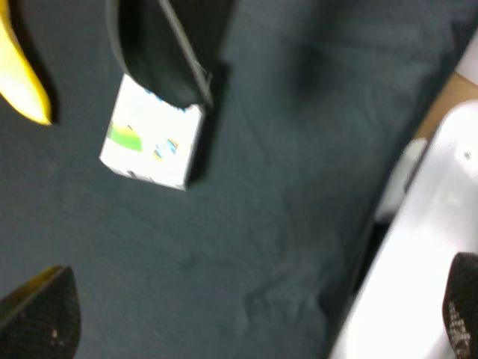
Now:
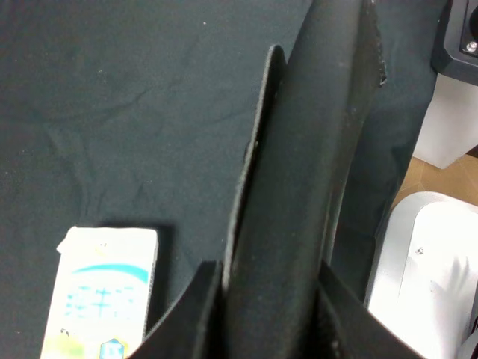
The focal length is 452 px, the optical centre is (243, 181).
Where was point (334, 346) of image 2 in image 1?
on the gripper
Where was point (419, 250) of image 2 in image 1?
[467, 154]
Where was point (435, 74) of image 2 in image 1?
out of view
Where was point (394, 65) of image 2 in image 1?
out of view
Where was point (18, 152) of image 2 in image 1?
out of view
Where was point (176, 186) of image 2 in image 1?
[237, 33]
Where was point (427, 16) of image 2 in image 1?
out of view
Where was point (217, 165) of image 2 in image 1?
[278, 20]
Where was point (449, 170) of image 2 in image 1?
out of view
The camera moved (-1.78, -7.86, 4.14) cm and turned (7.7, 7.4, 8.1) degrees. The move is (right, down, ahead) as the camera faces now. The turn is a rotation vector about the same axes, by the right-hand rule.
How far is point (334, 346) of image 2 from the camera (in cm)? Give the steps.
Match in image 1: it moves with the camera, so can't triangulate
Estimated depth ~ 8.9 cm
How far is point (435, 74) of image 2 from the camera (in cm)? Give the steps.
Match in image 1: out of view, so can't triangulate
Estimated depth ~ 46.7 cm
